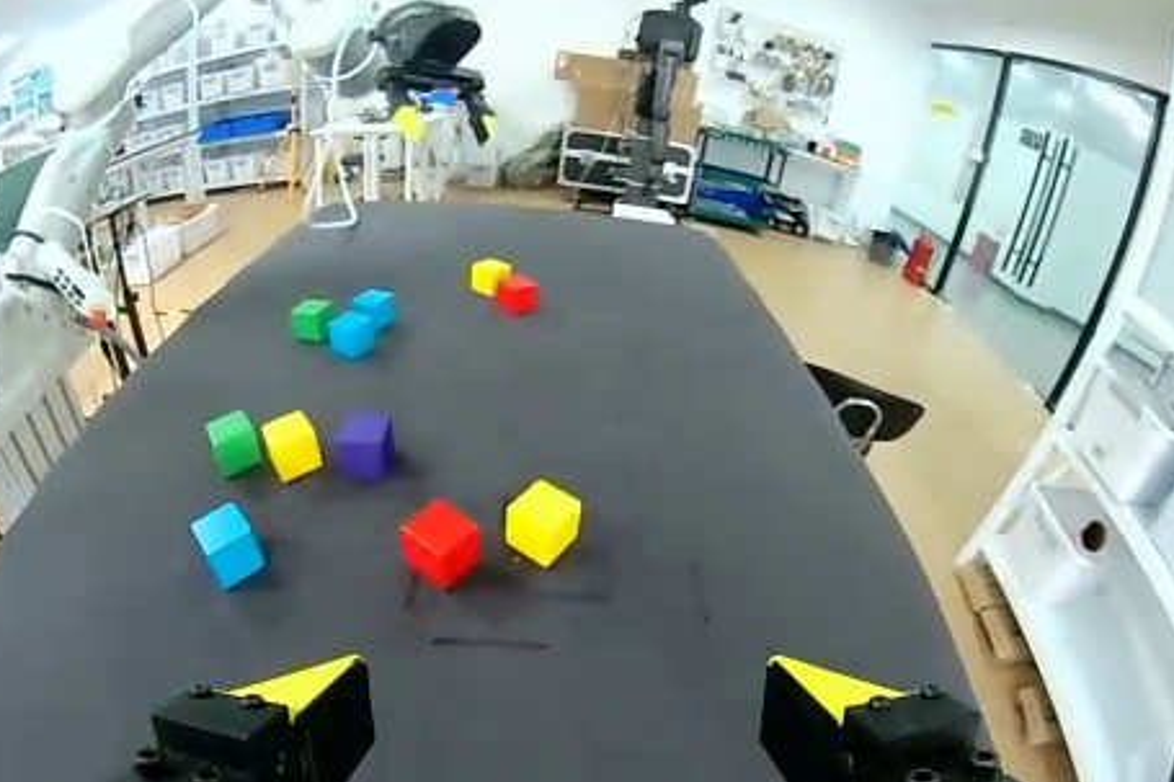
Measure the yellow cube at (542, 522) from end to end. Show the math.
True span ≈ 4.4 cm
Endpoints: (516, 552), (568, 494)
Span in pixels = √((568 − 516)² + (552 − 494)²) = 78 px
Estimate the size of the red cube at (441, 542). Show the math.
True span ≈ 4.3 cm
Endpoints: (415, 516), (471, 572)
Span in pixels = √((471 − 415)² + (572 − 516)²) = 79 px
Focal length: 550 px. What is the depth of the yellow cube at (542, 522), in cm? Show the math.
Depth = focal length × true span / span in pixels = 550 × 4.4 / 78 = 31.0 cm
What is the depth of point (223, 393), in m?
0.38
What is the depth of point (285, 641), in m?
0.24
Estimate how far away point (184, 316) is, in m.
2.03
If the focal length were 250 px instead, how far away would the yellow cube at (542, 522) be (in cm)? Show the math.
Depth = focal length × true span / span in pixels = 250 × 4.4 / 78 = 14.1 cm
